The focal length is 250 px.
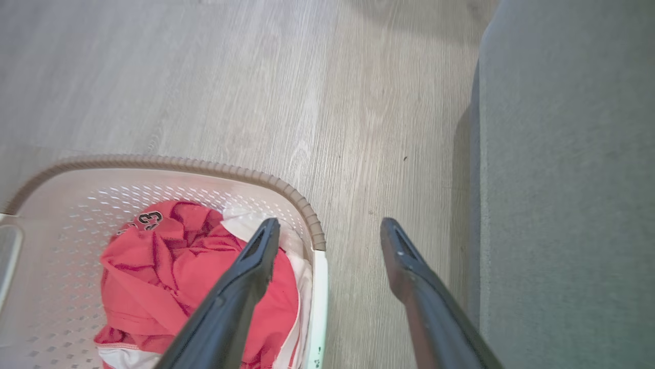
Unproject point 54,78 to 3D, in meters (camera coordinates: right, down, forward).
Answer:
(-0.504, -0.192, 0.446)

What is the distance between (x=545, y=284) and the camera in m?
0.151

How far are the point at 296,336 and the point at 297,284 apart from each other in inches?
1.87

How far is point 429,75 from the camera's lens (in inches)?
15.38

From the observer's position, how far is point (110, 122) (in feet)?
1.331

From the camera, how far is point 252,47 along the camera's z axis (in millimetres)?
430

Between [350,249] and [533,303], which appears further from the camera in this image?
[350,249]

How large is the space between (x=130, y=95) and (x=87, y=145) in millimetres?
106

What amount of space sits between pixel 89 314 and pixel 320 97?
400mm

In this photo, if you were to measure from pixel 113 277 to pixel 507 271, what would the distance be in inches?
13.80

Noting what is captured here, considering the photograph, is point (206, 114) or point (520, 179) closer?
point (520, 179)

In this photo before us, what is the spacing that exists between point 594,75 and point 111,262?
0.405 metres

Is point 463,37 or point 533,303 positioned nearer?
point 533,303

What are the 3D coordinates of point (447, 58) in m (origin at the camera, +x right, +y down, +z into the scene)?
(0.191, -0.196, 0.397)

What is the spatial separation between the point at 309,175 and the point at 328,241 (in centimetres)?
9.5

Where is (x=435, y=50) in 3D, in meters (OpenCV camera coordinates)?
(0.174, -0.211, 0.404)

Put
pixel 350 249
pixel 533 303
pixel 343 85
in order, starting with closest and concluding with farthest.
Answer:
pixel 533 303 → pixel 350 249 → pixel 343 85

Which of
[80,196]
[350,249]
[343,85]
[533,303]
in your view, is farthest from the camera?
[343,85]

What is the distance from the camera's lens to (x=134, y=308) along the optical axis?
9.29 inches

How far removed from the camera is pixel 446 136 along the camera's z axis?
1.179ft

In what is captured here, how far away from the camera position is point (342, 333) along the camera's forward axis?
30.3cm

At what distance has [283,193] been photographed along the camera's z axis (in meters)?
0.204

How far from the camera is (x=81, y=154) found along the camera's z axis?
0.390m
